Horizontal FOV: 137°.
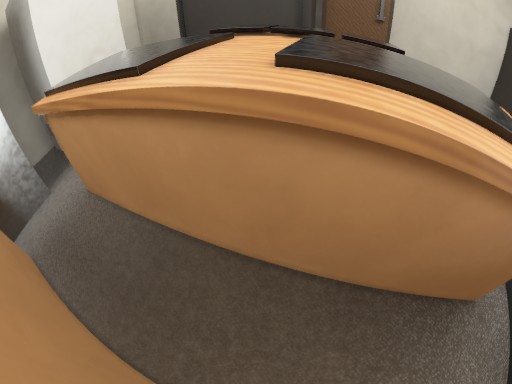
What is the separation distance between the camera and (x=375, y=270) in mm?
721

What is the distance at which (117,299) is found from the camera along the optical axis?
2.645 feet

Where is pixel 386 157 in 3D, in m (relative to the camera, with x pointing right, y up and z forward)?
(0.280, 0.074, 0.397)

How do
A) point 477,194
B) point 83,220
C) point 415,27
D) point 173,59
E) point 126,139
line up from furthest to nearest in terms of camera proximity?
point 415,27
point 83,220
point 126,139
point 173,59
point 477,194

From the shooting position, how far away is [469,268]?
51.0 cm

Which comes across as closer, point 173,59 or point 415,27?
point 173,59

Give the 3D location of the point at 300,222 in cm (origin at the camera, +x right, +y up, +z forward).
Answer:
(14.1, -9.6, 66.1)

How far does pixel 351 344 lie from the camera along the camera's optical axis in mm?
670

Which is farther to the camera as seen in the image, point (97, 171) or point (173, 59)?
point (97, 171)

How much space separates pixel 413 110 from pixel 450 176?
191mm

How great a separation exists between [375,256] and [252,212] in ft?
1.539

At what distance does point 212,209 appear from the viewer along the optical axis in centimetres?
79.1

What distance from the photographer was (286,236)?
748 mm

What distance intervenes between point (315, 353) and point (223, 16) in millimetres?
2815

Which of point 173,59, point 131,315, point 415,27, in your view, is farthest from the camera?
point 415,27

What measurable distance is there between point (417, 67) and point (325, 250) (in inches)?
30.63

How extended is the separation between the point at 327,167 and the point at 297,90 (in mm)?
204

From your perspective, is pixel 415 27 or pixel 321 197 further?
pixel 415 27

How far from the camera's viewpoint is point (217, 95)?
1.255 ft

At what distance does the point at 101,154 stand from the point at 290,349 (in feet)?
3.941

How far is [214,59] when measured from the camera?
554mm

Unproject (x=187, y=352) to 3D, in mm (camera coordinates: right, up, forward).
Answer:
(-281, -658, 674)

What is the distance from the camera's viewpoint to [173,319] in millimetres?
770
